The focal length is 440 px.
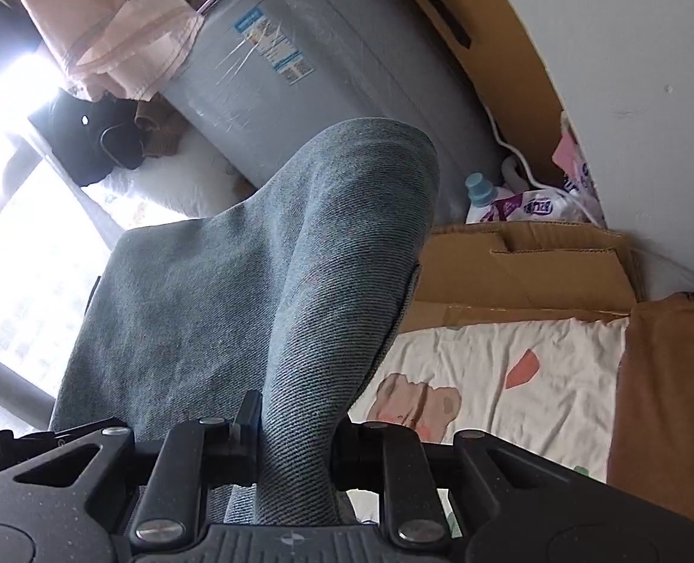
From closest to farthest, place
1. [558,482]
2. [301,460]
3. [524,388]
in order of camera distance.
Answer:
[558,482]
[301,460]
[524,388]

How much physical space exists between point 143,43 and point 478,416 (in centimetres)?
86.4

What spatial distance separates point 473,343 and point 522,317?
113 millimetres

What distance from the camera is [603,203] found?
57.5 cm

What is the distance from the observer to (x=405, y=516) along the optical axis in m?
0.061

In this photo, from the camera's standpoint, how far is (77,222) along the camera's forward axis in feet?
3.524

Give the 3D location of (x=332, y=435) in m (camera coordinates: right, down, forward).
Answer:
(-0.003, 0.035, 0.098)

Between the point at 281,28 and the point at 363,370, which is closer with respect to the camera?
the point at 363,370

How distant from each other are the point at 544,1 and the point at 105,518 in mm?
533

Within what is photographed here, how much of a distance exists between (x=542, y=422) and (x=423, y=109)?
0.607m

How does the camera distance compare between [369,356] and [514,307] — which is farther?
[514,307]

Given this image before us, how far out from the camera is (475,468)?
0.248 feet

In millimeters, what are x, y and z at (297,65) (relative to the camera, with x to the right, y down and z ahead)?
(-76, -370, 706)

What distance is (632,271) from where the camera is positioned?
0.608 m

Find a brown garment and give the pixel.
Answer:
[689, 406]

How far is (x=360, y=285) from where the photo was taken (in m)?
0.115

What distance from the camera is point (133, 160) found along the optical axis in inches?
39.62

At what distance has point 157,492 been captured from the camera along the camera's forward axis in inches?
2.49
